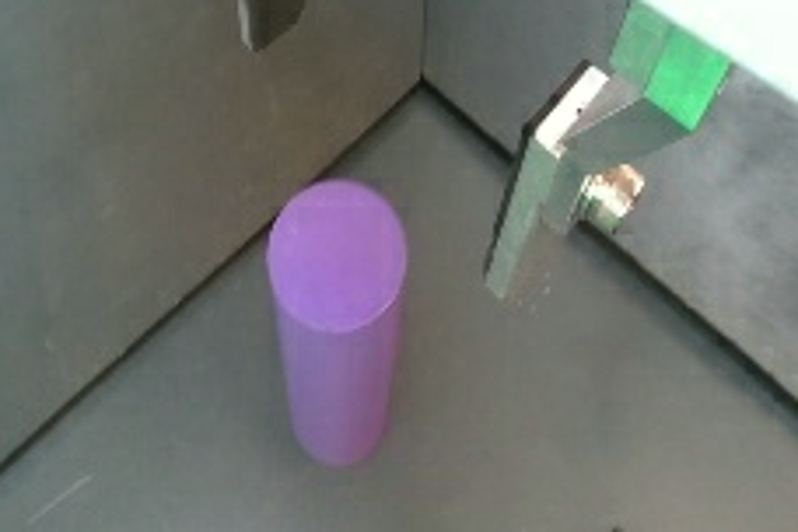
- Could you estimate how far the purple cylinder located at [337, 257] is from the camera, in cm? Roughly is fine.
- Roughly 19 centimeters from the viewpoint.
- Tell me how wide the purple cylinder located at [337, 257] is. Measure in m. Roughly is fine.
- Somewhere near 0.04 meters.
